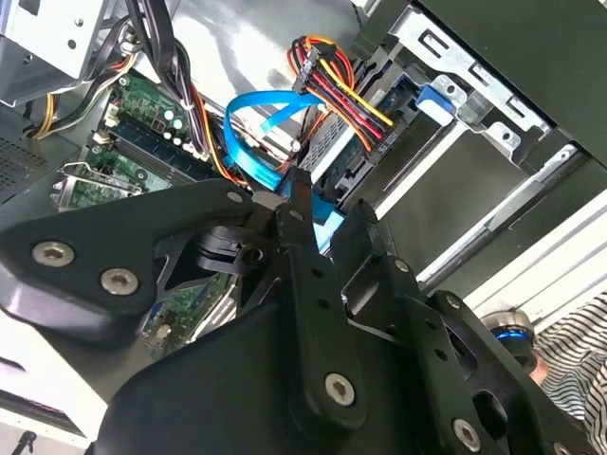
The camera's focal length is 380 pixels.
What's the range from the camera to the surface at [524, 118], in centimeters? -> It's 15.7cm away.
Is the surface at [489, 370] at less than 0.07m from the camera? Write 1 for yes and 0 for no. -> 0
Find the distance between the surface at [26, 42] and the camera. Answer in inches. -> Depth: 6.1in.
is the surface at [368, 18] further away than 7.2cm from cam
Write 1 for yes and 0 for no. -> 1
